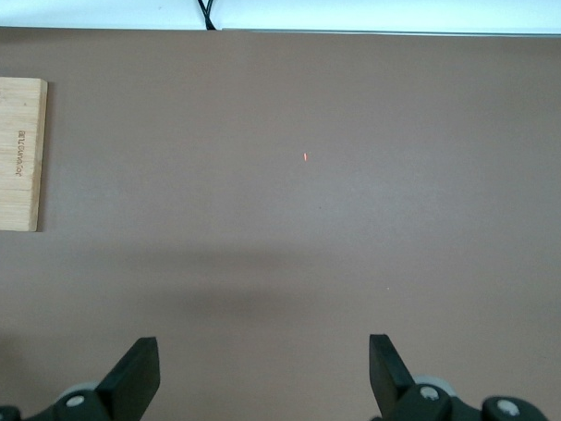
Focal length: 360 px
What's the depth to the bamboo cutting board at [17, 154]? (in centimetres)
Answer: Approximately 56.2 centimetres
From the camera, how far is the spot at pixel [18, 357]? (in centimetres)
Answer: Approximately 56.5 centimetres
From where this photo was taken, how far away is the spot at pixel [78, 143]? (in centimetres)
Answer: Approximately 57.1 centimetres
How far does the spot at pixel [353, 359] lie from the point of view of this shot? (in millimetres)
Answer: Approximately 530 millimetres
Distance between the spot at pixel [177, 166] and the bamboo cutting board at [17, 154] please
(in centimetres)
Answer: Approximately 25.3 centimetres
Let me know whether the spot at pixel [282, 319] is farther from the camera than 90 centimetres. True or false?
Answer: False
